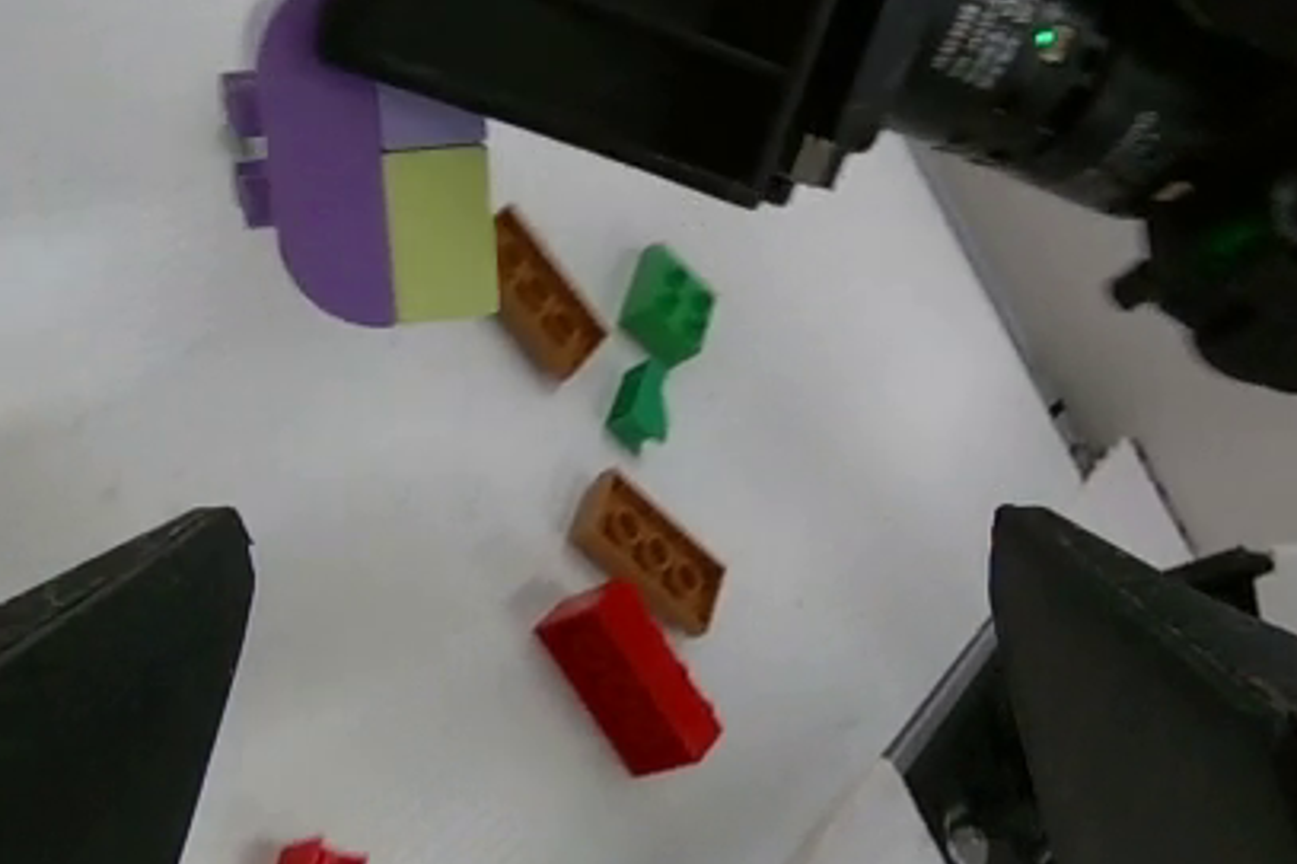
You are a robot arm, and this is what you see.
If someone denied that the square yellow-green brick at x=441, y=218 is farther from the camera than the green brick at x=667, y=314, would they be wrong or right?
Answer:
right
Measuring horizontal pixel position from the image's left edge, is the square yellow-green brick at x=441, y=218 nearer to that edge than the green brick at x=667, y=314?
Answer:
yes
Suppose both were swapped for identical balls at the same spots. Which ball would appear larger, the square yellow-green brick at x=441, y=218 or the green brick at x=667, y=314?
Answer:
the square yellow-green brick
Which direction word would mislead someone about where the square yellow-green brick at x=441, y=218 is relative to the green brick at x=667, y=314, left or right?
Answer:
right
